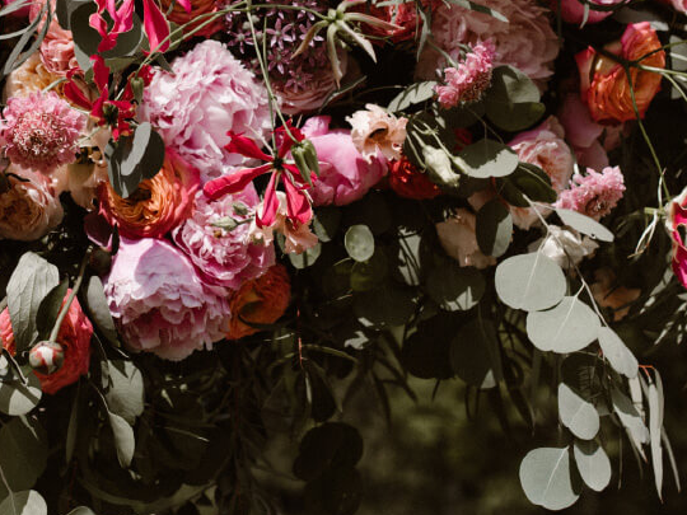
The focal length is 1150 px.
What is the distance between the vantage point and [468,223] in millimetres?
1138

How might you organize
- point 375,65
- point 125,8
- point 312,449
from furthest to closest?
point 312,449 > point 375,65 > point 125,8

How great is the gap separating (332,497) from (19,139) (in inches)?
27.7

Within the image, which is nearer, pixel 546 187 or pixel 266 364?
pixel 546 187

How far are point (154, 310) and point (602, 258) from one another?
1.75 feet

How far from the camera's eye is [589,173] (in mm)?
1119

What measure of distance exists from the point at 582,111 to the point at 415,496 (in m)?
17.5

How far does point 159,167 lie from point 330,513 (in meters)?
0.64

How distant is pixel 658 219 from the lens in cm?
116

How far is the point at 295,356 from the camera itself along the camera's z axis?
4.24 ft

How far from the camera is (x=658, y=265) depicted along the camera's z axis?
122cm

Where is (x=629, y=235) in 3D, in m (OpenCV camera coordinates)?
(0.30, -0.02, 1.27)

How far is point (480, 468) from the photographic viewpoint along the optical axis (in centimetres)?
1700

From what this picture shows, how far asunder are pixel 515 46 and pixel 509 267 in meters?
0.22

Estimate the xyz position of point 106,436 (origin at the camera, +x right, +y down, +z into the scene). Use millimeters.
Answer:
(-240, 181, 1147)

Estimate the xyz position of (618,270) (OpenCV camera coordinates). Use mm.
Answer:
(292, 12, 1285)

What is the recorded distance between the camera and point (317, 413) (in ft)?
4.66

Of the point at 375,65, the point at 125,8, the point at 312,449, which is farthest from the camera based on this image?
the point at 312,449

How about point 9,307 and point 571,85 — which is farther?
point 571,85

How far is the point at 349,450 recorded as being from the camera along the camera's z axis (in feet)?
4.79

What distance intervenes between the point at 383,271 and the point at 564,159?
0.21 meters

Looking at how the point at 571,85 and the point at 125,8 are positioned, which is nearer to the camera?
the point at 125,8

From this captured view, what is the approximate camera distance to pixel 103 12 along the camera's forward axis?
985 millimetres
